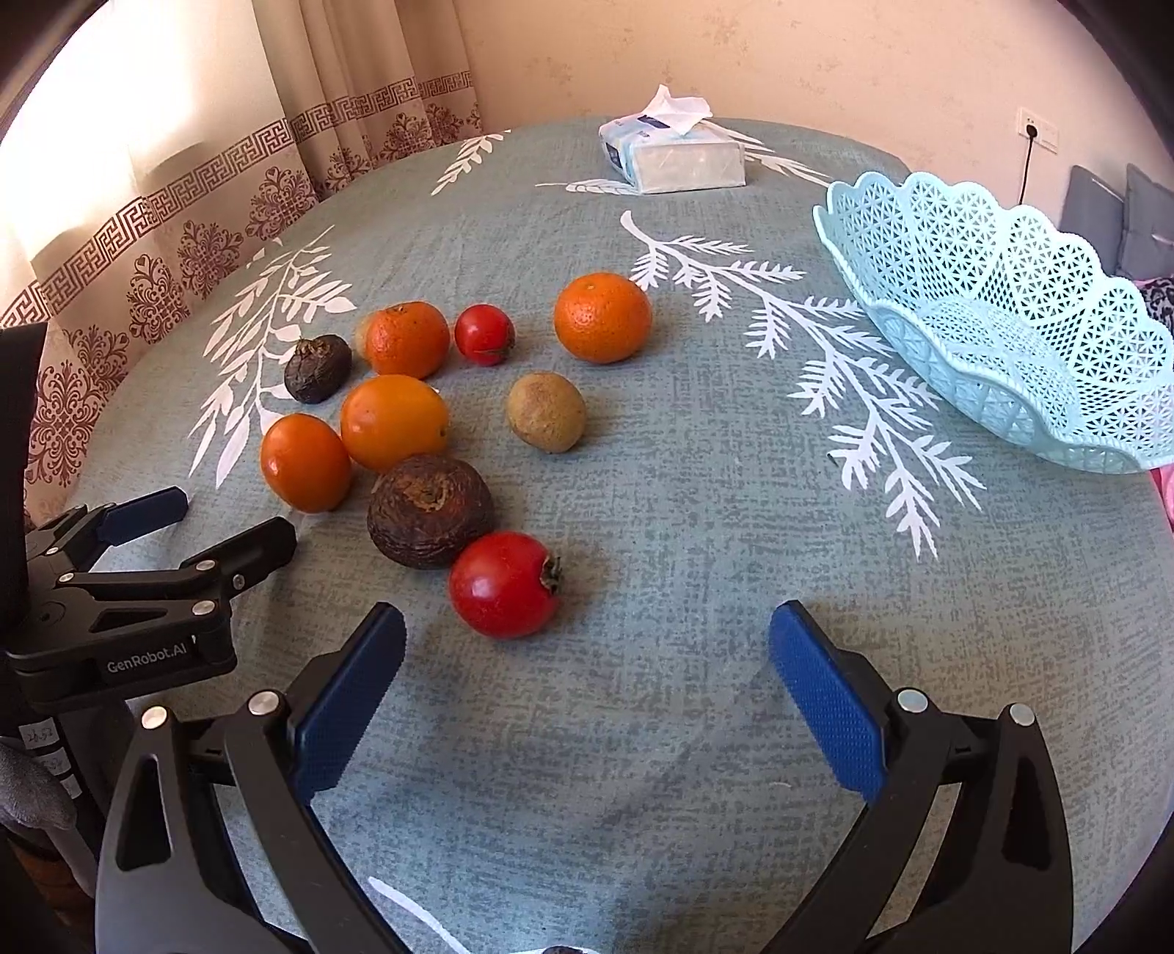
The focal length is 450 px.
Quick one: is the tan fruit at x=544, y=405 under 2 inches wide? (Y/N)
Answer: Y
Figure out whether the tomato at x=503, y=584 or the tissue box is nearer the camera.
Answer: The tomato
What is the depth value of the tan fruit at x=544, y=405? Use inches.
Answer: 5.6 inches
